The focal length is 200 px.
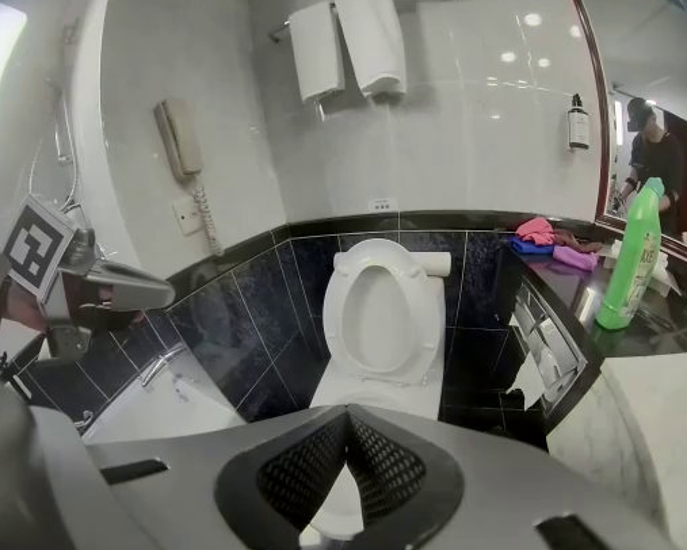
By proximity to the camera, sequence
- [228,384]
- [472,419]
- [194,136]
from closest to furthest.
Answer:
[194,136] < [228,384] < [472,419]

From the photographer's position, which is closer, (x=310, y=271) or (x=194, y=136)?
(x=194, y=136)

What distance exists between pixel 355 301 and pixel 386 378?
0.27m

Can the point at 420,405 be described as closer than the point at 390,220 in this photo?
Yes

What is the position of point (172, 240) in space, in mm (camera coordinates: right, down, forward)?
(-417, -94, 420)

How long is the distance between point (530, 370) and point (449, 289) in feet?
1.45

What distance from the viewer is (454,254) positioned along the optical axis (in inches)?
26.24

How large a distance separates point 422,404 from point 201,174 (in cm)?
93.7

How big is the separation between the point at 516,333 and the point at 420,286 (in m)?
0.32

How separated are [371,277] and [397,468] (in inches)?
20.63

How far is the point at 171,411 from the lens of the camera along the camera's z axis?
0.61 metres

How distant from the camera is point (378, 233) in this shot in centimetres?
73.6

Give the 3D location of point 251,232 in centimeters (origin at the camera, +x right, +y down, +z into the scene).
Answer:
(-31.6, -15.1, 67.0)

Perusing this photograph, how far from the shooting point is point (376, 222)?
721mm

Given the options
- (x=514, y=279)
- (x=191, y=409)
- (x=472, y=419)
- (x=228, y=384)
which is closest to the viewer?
(x=514, y=279)

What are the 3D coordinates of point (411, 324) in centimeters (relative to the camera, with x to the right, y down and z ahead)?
(18.2, 13.1, 52.0)

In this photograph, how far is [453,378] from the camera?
35.52 inches

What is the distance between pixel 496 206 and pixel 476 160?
15.8 cm

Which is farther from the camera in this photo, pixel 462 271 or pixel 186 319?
pixel 462 271

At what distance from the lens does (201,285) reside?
494 millimetres

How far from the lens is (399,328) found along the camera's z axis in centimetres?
58.3

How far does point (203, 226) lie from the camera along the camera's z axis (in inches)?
19.31

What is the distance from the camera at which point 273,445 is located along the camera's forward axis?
5.6 centimetres
